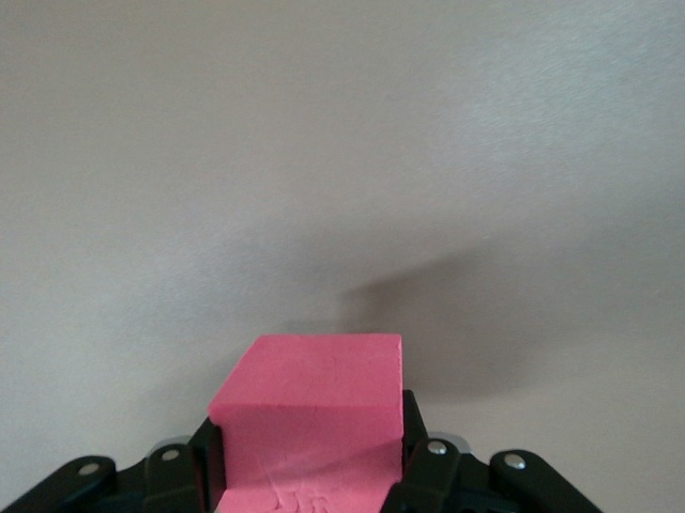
The range from the camera to the red cube near (310, 416) is 123 millimeters.
Between point (308, 81) and point (27, 254), the one that comes first in depth is point (308, 81).
The distance from the camera to point (352, 49) is 200 millimeters.
